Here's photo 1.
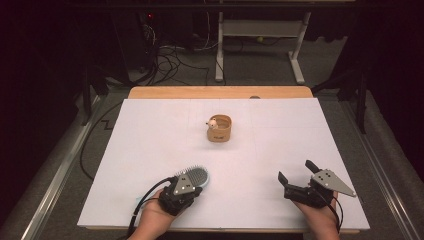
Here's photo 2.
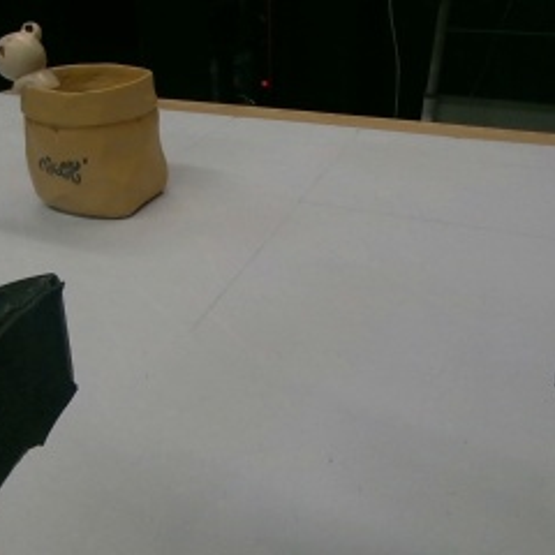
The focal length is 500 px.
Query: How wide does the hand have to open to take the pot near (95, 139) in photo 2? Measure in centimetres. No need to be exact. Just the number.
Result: 8
